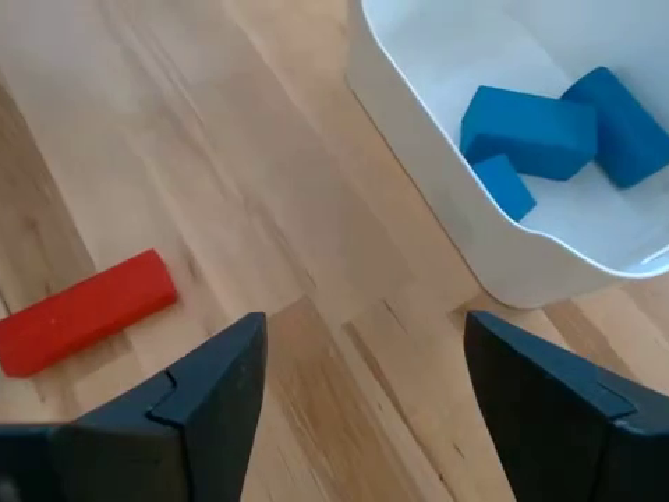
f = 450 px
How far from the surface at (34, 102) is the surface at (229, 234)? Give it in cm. about 14.0 centimetres
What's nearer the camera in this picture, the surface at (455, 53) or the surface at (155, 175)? the surface at (155, 175)
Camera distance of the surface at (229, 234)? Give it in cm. about 23.4 centimetres
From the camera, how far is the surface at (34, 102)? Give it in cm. about 25.2 centimetres
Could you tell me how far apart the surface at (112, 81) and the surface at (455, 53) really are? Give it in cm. about 21.0 centimetres
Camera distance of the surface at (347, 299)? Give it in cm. about 22.7 centimetres
